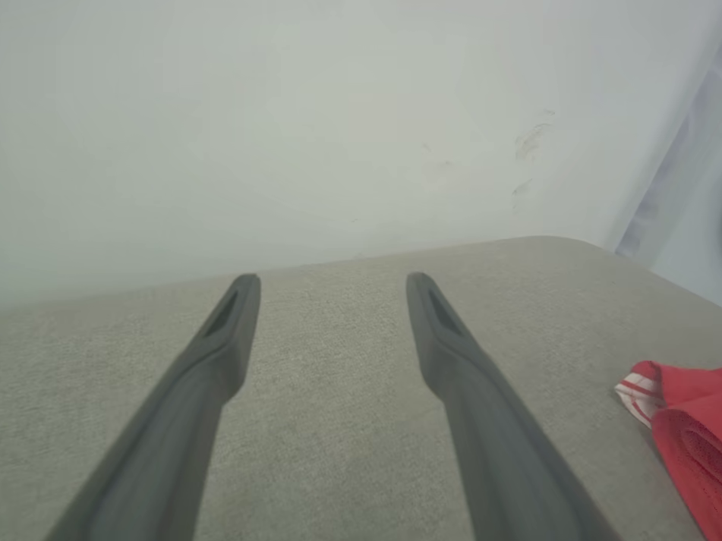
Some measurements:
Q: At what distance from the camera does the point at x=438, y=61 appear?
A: Around 520 mm.
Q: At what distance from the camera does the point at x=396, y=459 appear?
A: Around 213 mm.
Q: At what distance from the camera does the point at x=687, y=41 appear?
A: Around 697 mm.
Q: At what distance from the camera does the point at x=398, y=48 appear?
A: Around 483 mm.
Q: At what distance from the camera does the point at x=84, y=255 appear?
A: Around 425 mm.
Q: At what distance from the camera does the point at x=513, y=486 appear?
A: Around 57 mm.
